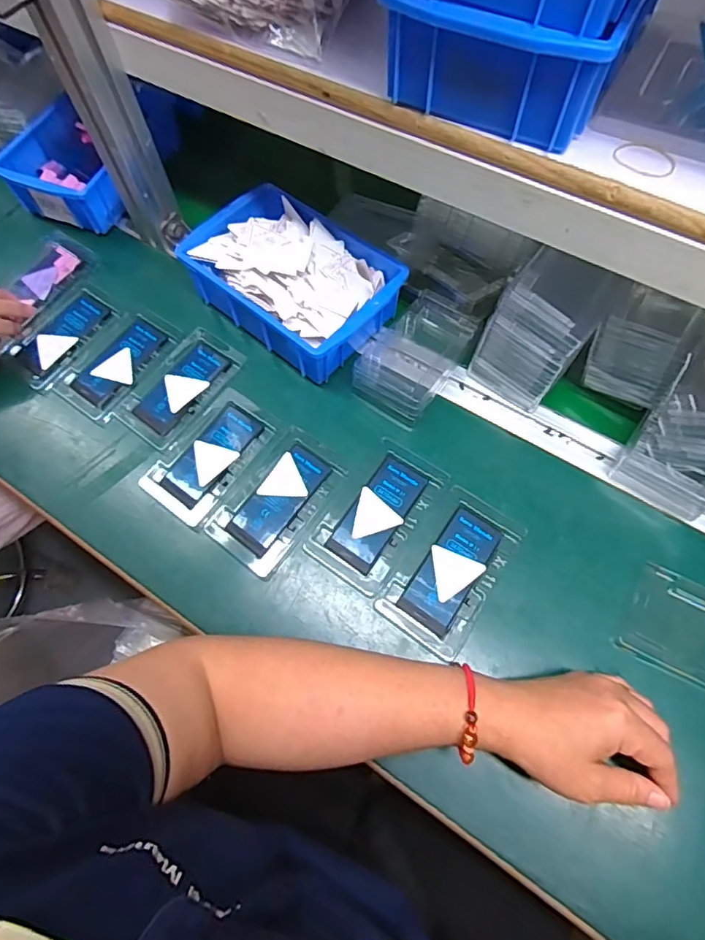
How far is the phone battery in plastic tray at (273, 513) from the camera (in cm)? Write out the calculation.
Opposite edges: (320, 455), (233, 556)
True span ≈ 11.9 cm
Span in pixels = sqrt((320 - 233)^2 + (556 - 455)^2) = 133 px
Focal length ≈ 520 px
Distance from the camera = focal length * true span / span in pixels = 520 * 11.9 / 133 = 46.5 cm
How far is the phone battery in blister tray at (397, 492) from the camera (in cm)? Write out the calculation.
Opposite edges: (416, 464), (339, 579)
True span ≈ 12.1 cm
Span in pixels = sqrt((416 - 339)^2 + (579 - 464)^2) = 138 px
Distance from the camera = focal length * true span / span in pixels = 520 * 12.1 / 138 = 45.6 cm
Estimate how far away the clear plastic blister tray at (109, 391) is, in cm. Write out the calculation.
Opposite edges: (76, 407), (159, 326)
True span ≈ 12.0 cm
Span in pixels = sqrt((159 - 76)^2 + (407 - 326)^2) = 116 px
Distance from the camera = focal length * true span / span in pixels = 520 * 12.0 / 116 = 53.8 cm
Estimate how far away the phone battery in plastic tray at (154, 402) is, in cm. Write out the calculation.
Opposite edges: (215, 342), (137, 435)
True span ≈ 12.1 cm
Span in pixels = sqrt((215 - 137)^2 + (435 - 342)^2) = 121 px
Distance from the camera = focal length * true span / span in pixels = 520 * 12.1 / 121 = 52.0 cm
